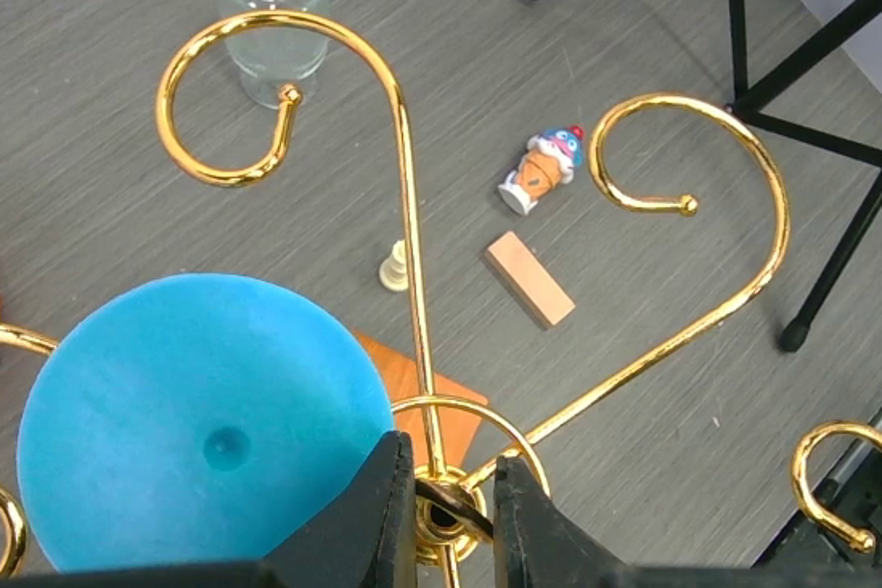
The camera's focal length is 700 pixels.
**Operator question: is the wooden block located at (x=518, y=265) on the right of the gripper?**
Yes

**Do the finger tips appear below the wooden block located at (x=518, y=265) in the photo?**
Yes

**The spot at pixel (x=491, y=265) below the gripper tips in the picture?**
No

